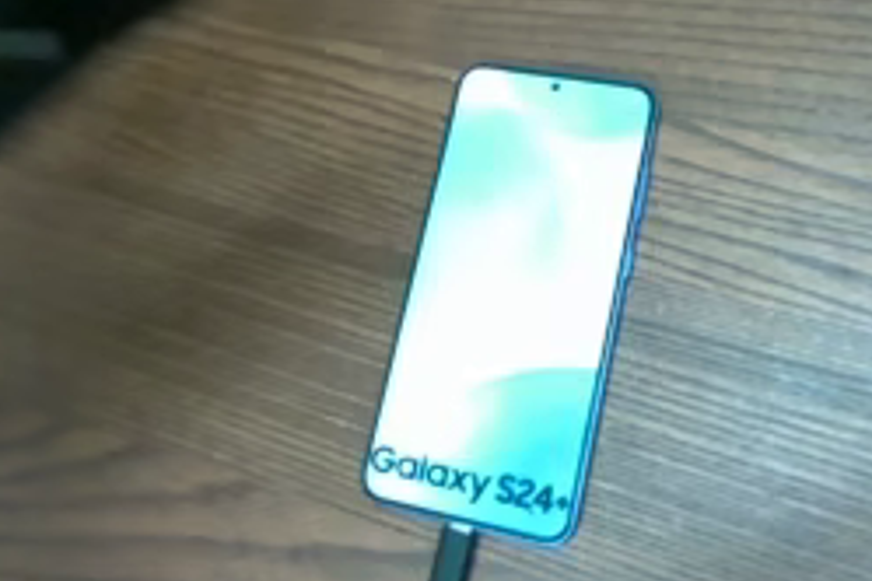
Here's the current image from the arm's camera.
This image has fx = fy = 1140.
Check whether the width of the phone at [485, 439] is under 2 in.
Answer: No.
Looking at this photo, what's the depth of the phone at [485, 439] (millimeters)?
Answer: 379 mm.
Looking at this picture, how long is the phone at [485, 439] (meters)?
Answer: 0.157 m.
